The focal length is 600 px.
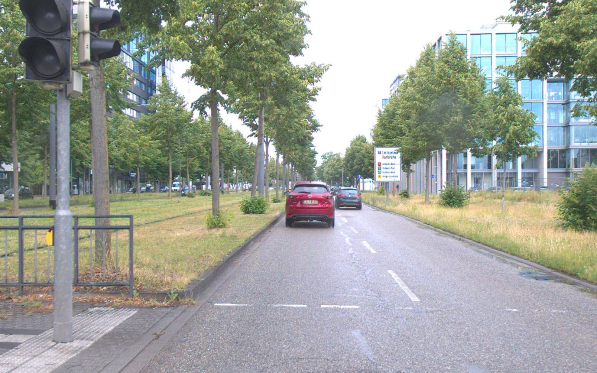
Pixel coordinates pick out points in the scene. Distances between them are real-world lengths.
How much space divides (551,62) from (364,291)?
12.2 meters

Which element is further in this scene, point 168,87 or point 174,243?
point 168,87

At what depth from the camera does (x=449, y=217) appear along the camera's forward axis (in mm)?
24373

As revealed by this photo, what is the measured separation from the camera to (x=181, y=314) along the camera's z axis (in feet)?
23.5

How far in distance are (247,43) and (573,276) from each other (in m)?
10.8

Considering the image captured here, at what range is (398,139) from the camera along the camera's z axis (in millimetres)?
55247

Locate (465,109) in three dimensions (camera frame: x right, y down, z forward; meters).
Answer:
(10.37, -4.59, 36.81)

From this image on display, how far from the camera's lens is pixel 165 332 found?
20.7 feet

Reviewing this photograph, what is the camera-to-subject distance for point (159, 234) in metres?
16.7

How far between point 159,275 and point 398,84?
52.5 m

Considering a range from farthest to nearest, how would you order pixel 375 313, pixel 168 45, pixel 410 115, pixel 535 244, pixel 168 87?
pixel 168 87 → pixel 410 115 → pixel 168 45 → pixel 535 244 → pixel 375 313

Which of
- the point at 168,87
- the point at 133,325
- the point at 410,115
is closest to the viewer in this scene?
the point at 133,325

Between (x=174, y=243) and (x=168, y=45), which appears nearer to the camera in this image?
(x=174, y=243)

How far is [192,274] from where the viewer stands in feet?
29.1

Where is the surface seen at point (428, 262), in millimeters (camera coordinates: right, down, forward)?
(2694, 1495, 12346)

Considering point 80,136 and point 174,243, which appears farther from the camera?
point 80,136

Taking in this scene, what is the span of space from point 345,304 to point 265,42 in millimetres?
10230

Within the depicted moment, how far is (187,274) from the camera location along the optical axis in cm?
885

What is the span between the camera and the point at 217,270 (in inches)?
389

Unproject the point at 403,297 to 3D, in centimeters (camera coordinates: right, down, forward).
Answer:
(145, 146, 824)

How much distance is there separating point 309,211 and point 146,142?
3091cm

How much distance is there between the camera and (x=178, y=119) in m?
57.9

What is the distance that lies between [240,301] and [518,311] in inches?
141
